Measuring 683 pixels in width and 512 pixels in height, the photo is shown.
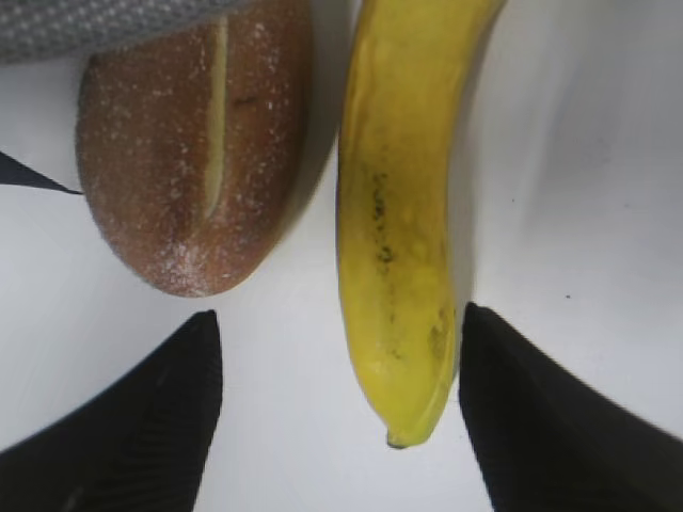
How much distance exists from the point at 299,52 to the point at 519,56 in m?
0.069

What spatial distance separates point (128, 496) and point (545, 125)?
15.0 cm

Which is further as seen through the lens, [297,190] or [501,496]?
[297,190]

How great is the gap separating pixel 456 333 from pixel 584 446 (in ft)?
0.337

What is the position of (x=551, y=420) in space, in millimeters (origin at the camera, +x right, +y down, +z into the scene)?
(30, 26, 75)

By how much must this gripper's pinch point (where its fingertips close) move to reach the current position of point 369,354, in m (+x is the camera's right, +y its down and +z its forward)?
(0.009, 0.011, 0.040)

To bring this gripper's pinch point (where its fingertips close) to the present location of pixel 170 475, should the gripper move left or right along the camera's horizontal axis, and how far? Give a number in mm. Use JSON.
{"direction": "left", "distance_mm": 28}

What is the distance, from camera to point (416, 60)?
0.458 feet

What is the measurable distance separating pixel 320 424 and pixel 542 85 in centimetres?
15.1

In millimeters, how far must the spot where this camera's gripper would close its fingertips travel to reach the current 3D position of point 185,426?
38

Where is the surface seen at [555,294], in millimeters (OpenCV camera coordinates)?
(69, 19, 173)

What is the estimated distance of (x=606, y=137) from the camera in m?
0.161

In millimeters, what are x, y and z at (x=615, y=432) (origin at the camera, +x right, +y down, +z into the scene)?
(37, 27, 72)

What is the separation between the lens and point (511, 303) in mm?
178

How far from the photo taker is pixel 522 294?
17.7 cm

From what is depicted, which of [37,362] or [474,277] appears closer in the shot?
[474,277]

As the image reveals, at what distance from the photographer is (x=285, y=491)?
0.740 feet

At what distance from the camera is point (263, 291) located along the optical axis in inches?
8.41

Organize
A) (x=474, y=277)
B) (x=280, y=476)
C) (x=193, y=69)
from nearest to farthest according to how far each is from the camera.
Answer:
(x=193, y=69), (x=474, y=277), (x=280, y=476)

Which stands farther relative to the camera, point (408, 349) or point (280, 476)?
point (280, 476)

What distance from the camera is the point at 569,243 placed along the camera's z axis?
169mm

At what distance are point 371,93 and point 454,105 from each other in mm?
23

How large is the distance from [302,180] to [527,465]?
0.136 meters

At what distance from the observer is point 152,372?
3.53 inches

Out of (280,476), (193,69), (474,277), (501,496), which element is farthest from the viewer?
(280,476)

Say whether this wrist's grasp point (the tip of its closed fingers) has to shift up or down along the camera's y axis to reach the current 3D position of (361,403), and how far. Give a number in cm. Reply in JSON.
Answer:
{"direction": "down", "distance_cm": 4.0}

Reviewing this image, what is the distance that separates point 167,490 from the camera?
0.087m
